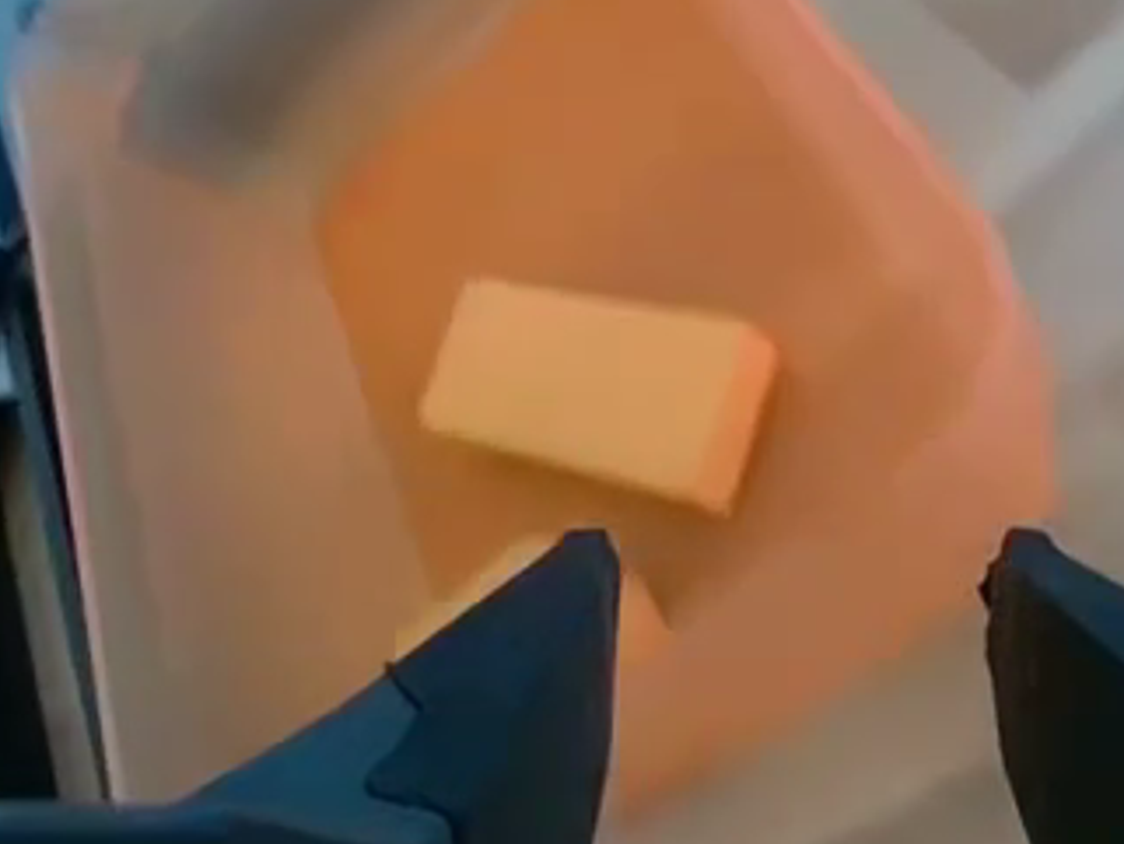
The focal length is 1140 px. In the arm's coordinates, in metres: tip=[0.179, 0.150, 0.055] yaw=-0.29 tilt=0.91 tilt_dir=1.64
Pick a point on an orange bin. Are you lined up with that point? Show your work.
Orange bin: pixel (604, 218)
Going straight down, the gripper lands at: (949, 735)
Error right in the picture ~ -0.057 m
Error up in the picture ~ 0.105 m
Picture right, in the arm's axes = (cos(yaw), sin(yaw)) = (cos(-0.29), sin(-0.29)) = (0.958, -0.286)
Picture up, in the arm's axes = (-sin(yaw), cos(yaw)) = (0.286, 0.958)
Move = error right * picture right + error up * picture up = -0.057 * (0.958, -0.286) + 0.105 * (0.286, 0.958) = (-0.025, 0.117) m
Target = tip + move = (0.179, 0.150) + (-0.025, 0.117) = (0.154, 0.267) m
Distance to move = sqrt((-0.025)**2 + 0.117**2) = 0.120 m
Lined up (within 0.02 m)? 0.120 >= 0.02, so no
